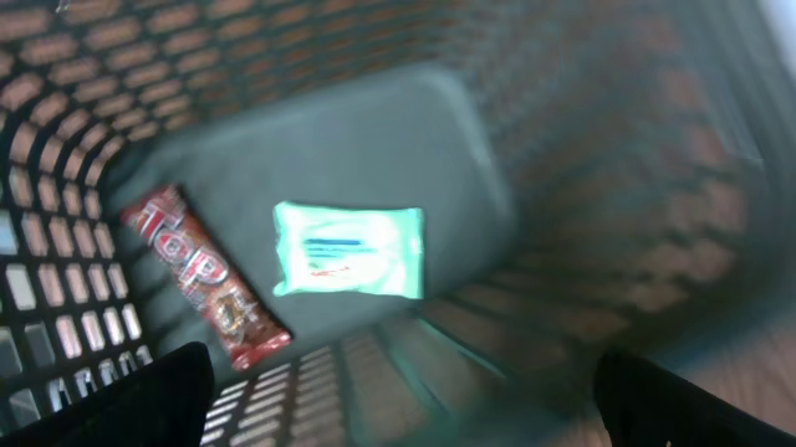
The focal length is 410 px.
the pale green packet distance along gripper axis:
26 cm.
distance from fingertips to the red snack wrapper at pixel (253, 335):
29 cm.
lateral correction for the pale green packet:
Left.
